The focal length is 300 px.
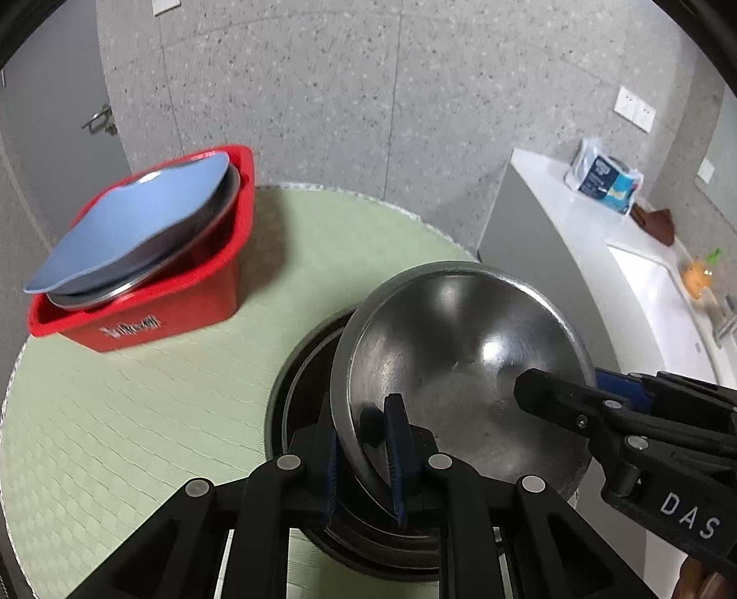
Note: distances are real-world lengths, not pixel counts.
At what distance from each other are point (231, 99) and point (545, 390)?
91.5 centimetres

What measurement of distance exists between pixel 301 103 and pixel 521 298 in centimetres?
78.3

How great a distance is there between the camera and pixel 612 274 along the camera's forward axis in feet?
1.657

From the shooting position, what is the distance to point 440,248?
12.54 inches

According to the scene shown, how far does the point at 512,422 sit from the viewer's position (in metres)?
0.149

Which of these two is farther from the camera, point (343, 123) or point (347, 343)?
point (343, 123)

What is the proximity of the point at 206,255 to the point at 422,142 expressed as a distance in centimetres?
74.4

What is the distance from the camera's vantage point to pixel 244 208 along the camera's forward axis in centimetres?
22.4

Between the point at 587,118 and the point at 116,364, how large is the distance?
1.136 meters

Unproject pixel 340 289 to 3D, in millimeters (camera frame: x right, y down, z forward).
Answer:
(-25, -9, 280)

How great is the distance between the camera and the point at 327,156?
81.6cm

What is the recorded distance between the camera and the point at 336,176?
0.870 metres

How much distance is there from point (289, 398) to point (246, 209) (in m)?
0.147

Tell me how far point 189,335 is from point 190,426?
0.084 m

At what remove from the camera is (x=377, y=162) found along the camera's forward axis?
0.830 metres

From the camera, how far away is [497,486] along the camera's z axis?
66 millimetres

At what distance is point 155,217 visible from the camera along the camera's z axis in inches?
10.66

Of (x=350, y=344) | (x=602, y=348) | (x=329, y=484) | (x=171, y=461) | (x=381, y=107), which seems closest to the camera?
(x=329, y=484)

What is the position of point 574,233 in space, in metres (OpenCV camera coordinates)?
(0.462, -0.157, 0.579)

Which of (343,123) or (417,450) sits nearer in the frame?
(417,450)

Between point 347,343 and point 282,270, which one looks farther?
point 282,270

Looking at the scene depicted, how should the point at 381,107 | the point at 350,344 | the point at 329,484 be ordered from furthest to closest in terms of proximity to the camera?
the point at 381,107
the point at 350,344
the point at 329,484

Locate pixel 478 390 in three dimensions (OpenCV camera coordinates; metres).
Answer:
(0.063, 0.050, 0.163)
